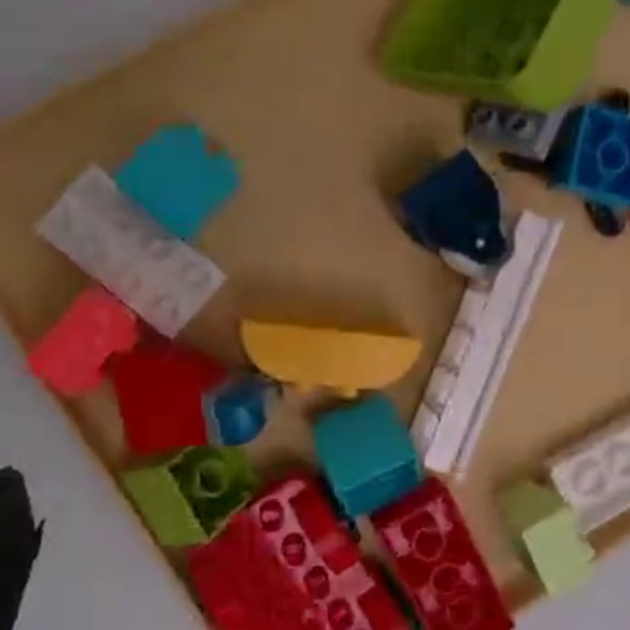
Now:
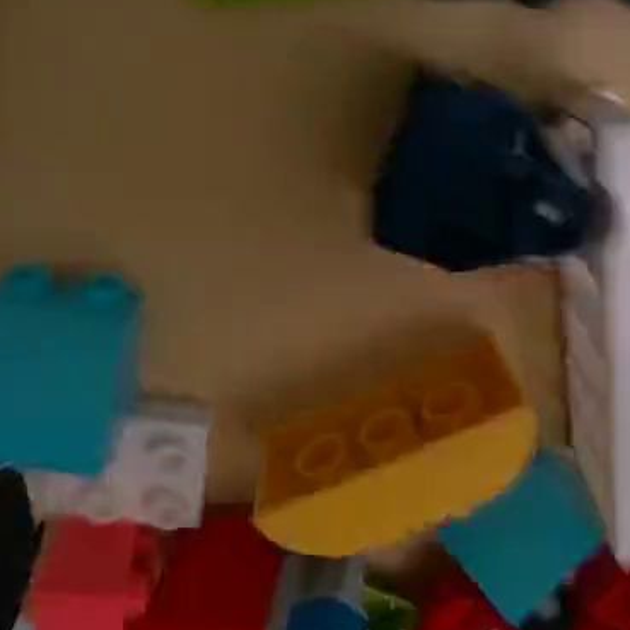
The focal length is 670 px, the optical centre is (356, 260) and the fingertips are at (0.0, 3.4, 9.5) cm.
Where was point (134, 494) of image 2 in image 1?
[151, 293]
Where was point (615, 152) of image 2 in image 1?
[526, 223]
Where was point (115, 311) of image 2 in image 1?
[225, 178]
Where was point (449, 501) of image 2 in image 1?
[346, 376]
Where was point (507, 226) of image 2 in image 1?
[461, 231]
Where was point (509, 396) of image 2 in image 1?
[404, 334]
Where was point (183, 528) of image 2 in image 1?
[163, 335]
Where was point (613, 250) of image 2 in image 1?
[503, 269]
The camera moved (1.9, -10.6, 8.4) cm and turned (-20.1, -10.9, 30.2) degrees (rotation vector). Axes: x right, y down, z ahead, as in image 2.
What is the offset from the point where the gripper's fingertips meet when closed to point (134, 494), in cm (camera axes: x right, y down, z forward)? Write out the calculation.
Same point in image 1: (151, 293)
Lens distortion: small
Corrected for the turn = (151, 293) rotated by (20.1, 10.9, -30.2) degrees = (260, 132)
Disparity in y = 132 - 494 = -362 px
Pixels from centre = 132 - 260 = -128 px
Depth = (focal length × move down - pixels from centre × move ahead) / disparity = (670 × (-10.6) - (-128) × 8.4) / (-362) = (-7102 - (-1075.2)) / (-362) = -6026.8 / (-362) = 16.6 cm
Right of the camera = (x - centre x) × depth / focal length = (134 - 356) × 16.6 / 670 = -5.5 cm
Down from the camera = (y - centre y) × depth / focal length = (494 - 260) × 16.6 / 670 = 5.8 cm
From the fingertips = (right, down, depth) - fingertips = (-5.5, 5.8, 16.6) - (0.0, 3.4, 9.5) = (-5.5, 2.4, 7.1) cm
Would the fingertips close on that exact spot? no
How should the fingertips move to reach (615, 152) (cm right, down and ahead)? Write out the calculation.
Same point in image 1: (526, 223)
Lens distortion: small
Corrected for the turn = (526, 223) rotated by (20.1, 10.9, -30.2) degrees = (574, -166)
Disparity in y = -166 - 152 = -318 px
Pixels from centre = -166 - 260 = -426 px
Depth = (focal length × move down - pixels from centre × move ahead) / disparity = (670 × (-10.6) - (-426) × 8.4) / (-318) = (-7102 - (-3578.4)) / (-318) = -3523.6 / (-318) = 11.1 cm
Right of the camera = (x - centre x) × depth / focal length = (615 - 356) × 11.1 / 670 = 4.3 cm
Down from the camera = (y - centre y) × depth / focal length = (152 - 260) × 11.1 / 670 = -1.8 cm
From the fingertips = (right, down, depth) - fingertips = (4.3, -1.8, 11.1) - (0.0, 3.4, 9.5) = (4.3, -5.2, 1.6) cm
Would the fingertips close on that exact spot? no
